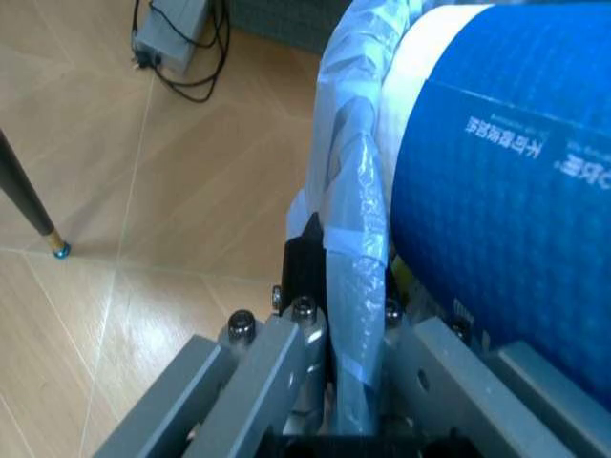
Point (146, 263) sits 0.798 m from the camera.
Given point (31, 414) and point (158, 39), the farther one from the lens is point (158, 39).
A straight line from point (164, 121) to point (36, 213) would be 0.422 m long.
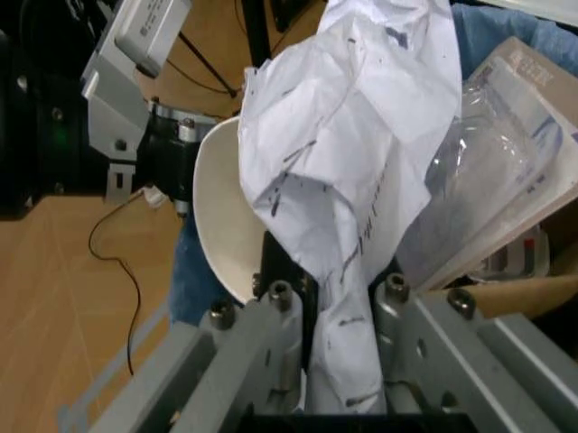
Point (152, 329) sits 1.029 m from the camera.
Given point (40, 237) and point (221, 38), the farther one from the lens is point (221, 38).
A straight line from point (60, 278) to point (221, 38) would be 1.282 m long.
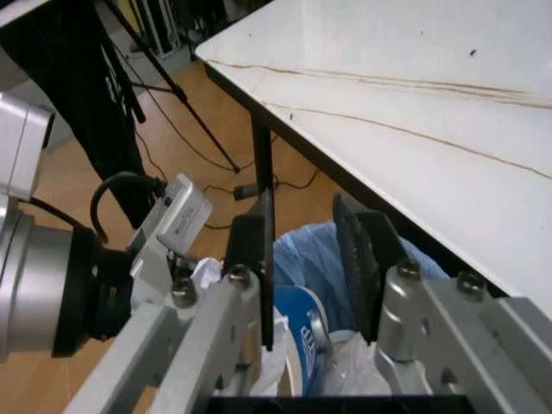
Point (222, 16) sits 2.340 m from the camera.
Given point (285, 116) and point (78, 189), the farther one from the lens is point (78, 189).
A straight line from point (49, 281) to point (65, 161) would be 2.510 m long.
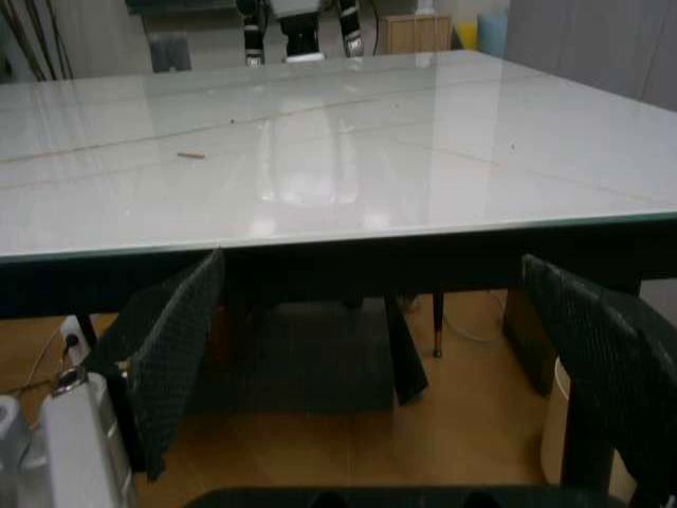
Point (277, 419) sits 1.149 m from the camera.
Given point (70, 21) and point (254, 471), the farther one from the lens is point (70, 21).
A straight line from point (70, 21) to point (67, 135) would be 2.762 m long.
